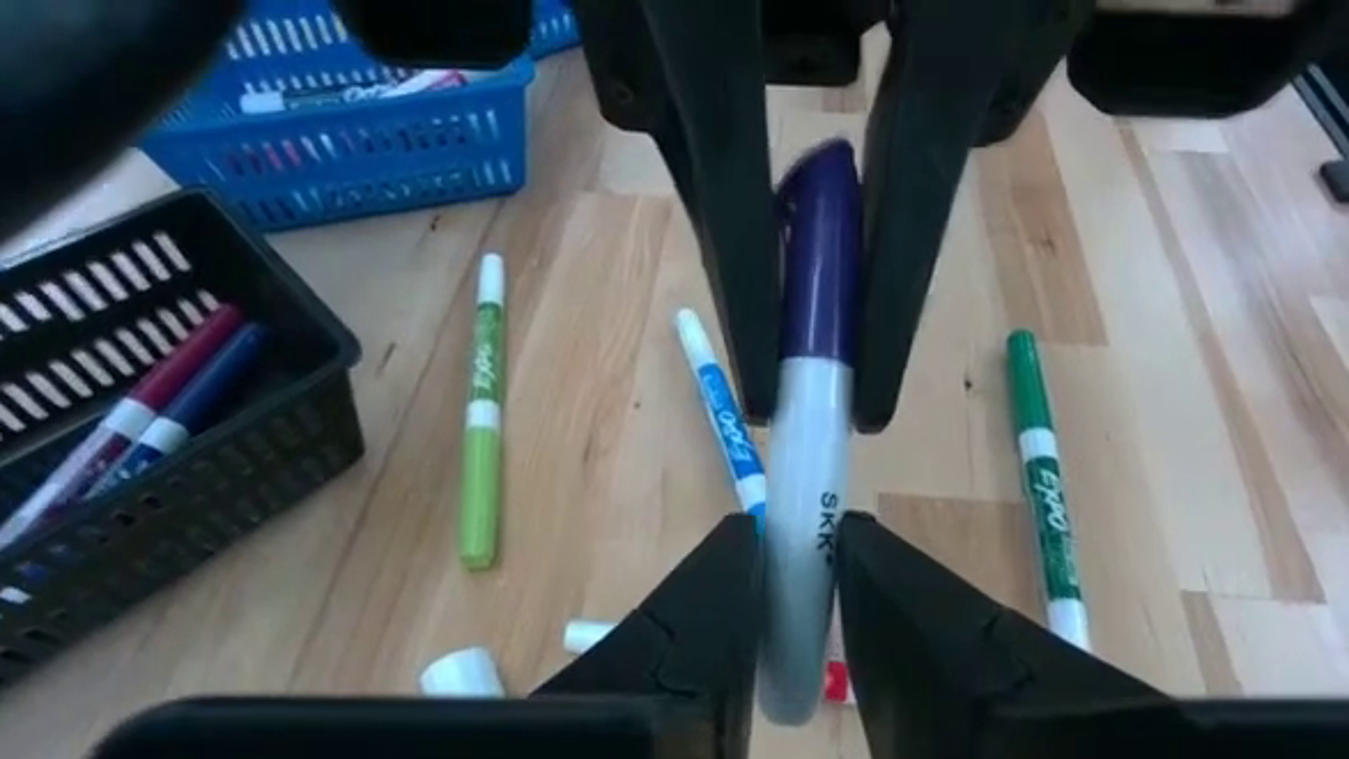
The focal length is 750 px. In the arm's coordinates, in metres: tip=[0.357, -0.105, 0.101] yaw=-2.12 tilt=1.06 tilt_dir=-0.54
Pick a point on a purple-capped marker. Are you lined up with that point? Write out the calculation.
Purple-capped marker: at (800, 435)
Spot straight below the gripper: (802, 551)
Error right in the picture ≈ 0.000 m
Error up in the picture ≈ 0.009 m
Picture right, in the arm's axes = (cos(yaw), sin(yaw)) = (cos(-2.12), sin(-2.12)) = (-0.522, -0.853)
Picture up, in the arm's axes = (-sin(yaw), cos(yaw)) = (0.853, -0.522)
Move = error right × picture right + error up × picture up = 0.000 × (-0.522, -0.853) + 0.009 × (0.853, -0.522) = (0.008, -0.005) m
New position = tip + move = (0.357, -0.105) + (0.008, -0.005) = (0.365, -0.110) m
Length of the move = √(0.008² + (-0.005)²) = 0.009 m
Lined up (within 0.02 m)? 0.009 < 0.02, so yes
